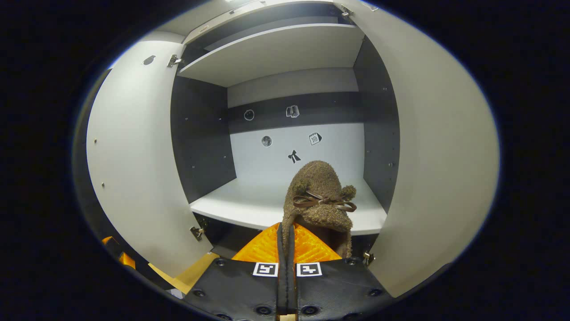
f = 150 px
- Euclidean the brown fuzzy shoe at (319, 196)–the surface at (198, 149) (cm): 38.2
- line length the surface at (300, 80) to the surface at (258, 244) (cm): 51.0
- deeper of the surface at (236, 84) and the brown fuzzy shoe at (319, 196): surface at (236, 84)
